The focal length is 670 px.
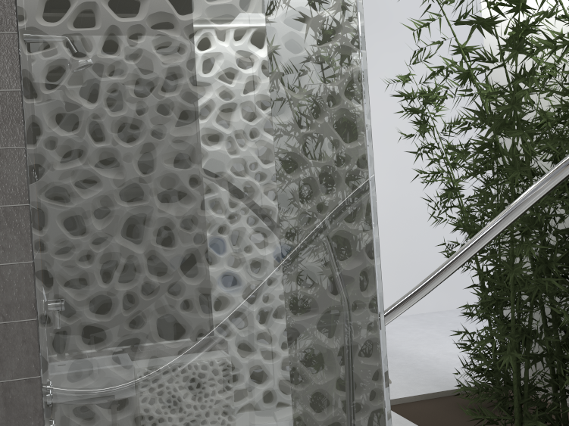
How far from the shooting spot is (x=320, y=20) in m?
1.77

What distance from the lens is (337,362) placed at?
5.84 ft

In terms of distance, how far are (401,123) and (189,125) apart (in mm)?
8301

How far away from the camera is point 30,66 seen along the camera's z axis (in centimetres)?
153

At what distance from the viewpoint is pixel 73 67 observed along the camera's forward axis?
61.6 inches

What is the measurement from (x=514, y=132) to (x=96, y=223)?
280 cm

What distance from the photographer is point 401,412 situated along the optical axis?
5532 mm

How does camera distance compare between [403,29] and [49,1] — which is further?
[403,29]

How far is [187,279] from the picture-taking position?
165 centimetres

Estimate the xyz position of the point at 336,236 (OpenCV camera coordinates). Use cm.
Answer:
(14, 6, 178)

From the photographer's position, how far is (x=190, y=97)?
1.66 m

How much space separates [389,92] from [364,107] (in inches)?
316

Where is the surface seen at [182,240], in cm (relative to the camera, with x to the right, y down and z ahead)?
(-25, 7, 165)

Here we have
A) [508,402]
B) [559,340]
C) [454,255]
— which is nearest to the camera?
[454,255]

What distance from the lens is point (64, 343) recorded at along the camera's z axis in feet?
5.09

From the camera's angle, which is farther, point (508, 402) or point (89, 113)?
point (508, 402)

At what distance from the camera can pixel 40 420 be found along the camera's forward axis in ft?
5.03

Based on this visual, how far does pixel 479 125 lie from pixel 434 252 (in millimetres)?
5161

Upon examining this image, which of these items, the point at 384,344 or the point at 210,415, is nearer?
the point at 210,415

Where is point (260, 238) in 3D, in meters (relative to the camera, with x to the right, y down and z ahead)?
(-0.06, 0.07, 1.71)

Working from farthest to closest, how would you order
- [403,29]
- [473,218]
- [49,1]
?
1. [403,29]
2. [473,218]
3. [49,1]

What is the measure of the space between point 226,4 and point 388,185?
8060 millimetres

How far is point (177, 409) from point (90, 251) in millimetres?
443
